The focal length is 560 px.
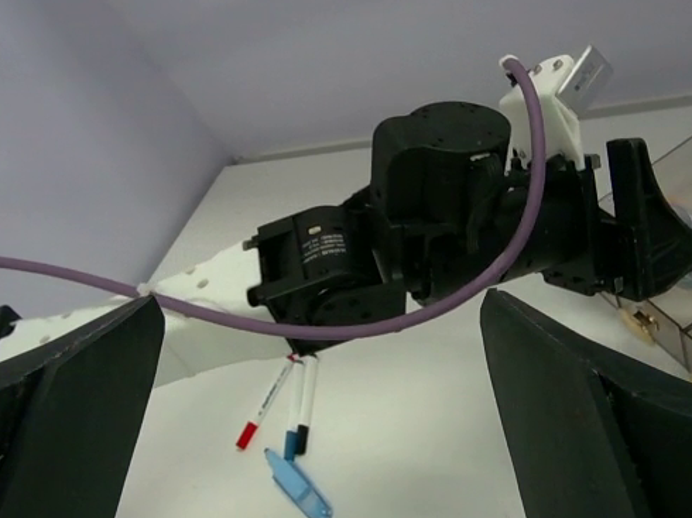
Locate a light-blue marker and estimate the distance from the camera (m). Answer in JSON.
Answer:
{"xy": [298, 487], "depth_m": 0.569}

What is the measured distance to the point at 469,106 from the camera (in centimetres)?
30.6

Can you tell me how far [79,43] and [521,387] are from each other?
98.1cm

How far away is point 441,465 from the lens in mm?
525

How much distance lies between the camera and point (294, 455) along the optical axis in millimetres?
605

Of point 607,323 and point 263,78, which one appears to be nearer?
point 607,323

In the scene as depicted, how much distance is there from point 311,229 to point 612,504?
26.3 cm

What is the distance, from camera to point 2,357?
0.338 meters

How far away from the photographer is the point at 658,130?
654 mm

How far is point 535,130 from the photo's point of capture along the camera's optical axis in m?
0.303

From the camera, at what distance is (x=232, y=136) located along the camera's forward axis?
1108mm

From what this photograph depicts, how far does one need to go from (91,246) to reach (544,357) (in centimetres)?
93.9

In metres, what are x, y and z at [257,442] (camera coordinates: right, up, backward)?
(-0.100, -0.208, -0.642)

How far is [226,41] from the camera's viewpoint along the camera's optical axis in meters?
0.909

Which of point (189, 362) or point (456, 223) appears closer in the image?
point (456, 223)

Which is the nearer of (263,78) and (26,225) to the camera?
(26,225)

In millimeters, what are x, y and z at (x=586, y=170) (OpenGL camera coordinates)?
(144, 53, -331)

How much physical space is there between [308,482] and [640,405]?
0.545 m
